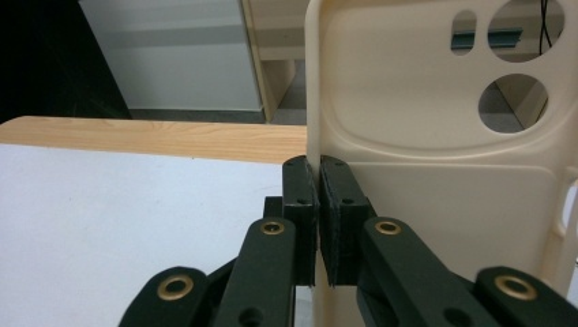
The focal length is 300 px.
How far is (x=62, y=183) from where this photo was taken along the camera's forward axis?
29.3 centimetres

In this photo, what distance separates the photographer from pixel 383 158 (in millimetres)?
115

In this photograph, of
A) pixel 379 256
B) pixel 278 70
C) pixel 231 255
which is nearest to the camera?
pixel 379 256

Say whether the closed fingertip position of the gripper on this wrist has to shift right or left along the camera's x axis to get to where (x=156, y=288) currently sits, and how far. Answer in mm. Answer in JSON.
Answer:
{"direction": "left", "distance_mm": 34}

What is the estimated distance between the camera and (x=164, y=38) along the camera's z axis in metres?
1.336

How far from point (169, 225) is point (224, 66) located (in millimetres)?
1247

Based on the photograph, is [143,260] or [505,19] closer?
[143,260]

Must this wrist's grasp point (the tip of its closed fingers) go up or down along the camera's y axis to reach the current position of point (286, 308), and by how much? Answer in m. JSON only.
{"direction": "down", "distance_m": 0.017}

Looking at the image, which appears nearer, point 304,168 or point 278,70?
point 304,168

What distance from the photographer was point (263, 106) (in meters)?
1.470

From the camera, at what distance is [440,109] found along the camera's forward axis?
10.8 cm

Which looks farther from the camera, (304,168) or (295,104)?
(295,104)

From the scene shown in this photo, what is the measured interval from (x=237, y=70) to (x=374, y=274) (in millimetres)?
1393

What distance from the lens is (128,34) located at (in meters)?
1.365

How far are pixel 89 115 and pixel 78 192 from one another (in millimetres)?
1299

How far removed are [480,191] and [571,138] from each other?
32 millimetres

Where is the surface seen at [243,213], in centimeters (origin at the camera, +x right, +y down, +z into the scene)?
(-3.5, 4.0, 23.2)

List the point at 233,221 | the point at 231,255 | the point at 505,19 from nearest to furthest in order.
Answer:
the point at 231,255 → the point at 233,221 → the point at 505,19

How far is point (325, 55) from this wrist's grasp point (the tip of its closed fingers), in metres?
0.049

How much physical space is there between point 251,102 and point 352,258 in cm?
143.2

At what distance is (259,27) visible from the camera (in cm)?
123.9

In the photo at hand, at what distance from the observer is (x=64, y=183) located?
0.958ft

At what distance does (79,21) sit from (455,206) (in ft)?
4.679

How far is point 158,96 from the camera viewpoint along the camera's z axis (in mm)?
1557

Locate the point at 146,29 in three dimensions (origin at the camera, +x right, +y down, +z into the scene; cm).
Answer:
(-63.9, -60.2, 132.7)

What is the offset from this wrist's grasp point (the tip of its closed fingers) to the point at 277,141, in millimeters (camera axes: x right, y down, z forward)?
(-21, -31, 226)

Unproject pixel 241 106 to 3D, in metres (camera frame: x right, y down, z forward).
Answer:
(-0.232, -0.280, 1.487)
